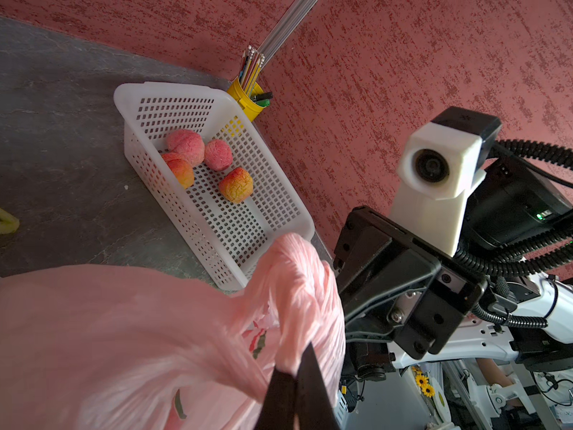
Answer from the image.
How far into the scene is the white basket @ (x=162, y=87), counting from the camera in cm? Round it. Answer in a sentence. The white basket @ (x=162, y=87) appears at a camera distance of 39 centimeters.
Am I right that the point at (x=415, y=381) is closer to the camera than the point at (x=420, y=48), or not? No.
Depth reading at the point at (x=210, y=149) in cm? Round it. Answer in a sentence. From the viewpoint of this photo, the point at (x=210, y=149) is 49 centimeters away.
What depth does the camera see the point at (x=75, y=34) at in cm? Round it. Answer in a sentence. From where the picture was taken, the point at (x=75, y=34) is about 46 centimeters away.
